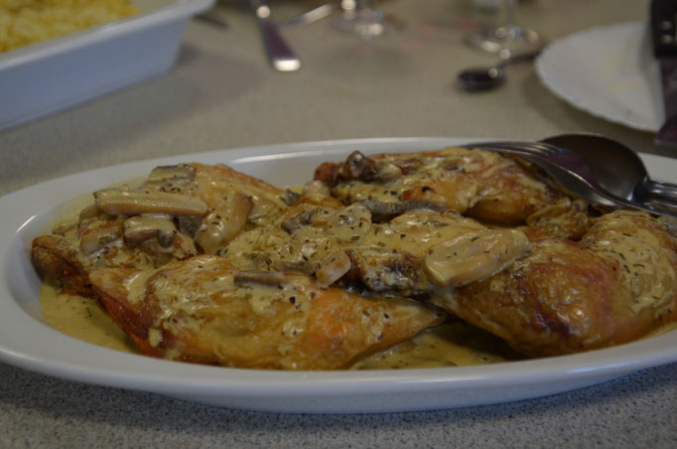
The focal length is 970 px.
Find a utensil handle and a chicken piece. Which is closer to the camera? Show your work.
Utensil handle: pixel (278, 48), depth ≈ 90.1 cm
Chicken piece: pixel (253, 315), depth ≈ 47.5 cm
Compare the depths: 47.5 < 90.1
Closer: chicken piece
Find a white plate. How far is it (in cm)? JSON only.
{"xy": [607, 74], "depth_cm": 80.9}
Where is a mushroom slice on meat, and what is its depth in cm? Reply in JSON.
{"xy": [147, 203], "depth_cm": 52.8}
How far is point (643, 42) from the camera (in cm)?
85.0
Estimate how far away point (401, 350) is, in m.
0.49
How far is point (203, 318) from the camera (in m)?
0.48
